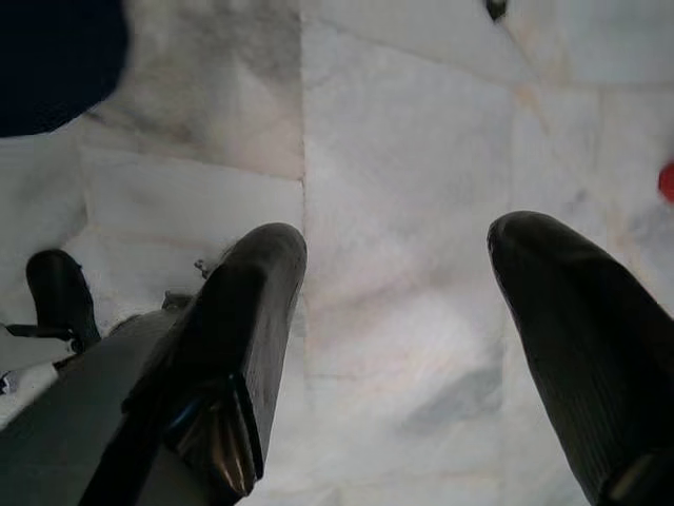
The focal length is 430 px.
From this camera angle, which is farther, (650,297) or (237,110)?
(237,110)

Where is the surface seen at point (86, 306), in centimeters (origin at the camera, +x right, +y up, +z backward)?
(-34.4, -8.0, -58.2)

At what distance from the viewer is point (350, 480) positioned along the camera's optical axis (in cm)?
69.4

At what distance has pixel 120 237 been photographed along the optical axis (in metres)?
0.587

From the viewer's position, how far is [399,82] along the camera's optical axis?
611 mm

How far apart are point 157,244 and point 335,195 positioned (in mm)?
259

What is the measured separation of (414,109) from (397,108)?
0.083 feet

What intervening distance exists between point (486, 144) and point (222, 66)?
1.296 ft

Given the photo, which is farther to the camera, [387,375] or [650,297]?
[387,375]

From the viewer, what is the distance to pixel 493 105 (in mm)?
635

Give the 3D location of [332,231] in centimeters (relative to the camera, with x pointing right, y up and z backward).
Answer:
(-0.8, 2.4, -62.5)

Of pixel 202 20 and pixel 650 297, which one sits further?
pixel 202 20

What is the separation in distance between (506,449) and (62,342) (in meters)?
0.706

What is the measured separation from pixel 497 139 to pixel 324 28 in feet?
0.981

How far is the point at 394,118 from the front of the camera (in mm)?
617

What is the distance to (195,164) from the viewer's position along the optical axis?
1.926 ft

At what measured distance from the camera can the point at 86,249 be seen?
1.913 ft

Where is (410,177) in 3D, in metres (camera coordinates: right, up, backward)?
(0.107, 0.104, -0.631)

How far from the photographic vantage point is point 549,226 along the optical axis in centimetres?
9.0

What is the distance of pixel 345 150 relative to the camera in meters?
0.612

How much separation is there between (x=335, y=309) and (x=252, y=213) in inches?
7.36
